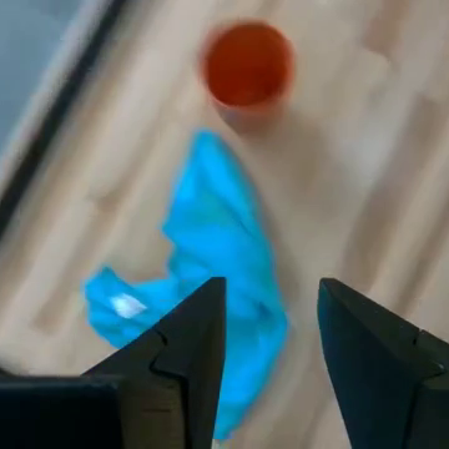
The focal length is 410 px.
the orange cup forward offset from the gripper tips along the approach axis	0.31 m
left/right shift for the light-blue cloth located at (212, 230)	Left by 0.04 m
the light-blue cloth depth along approach from the gripper tips	0.25 m
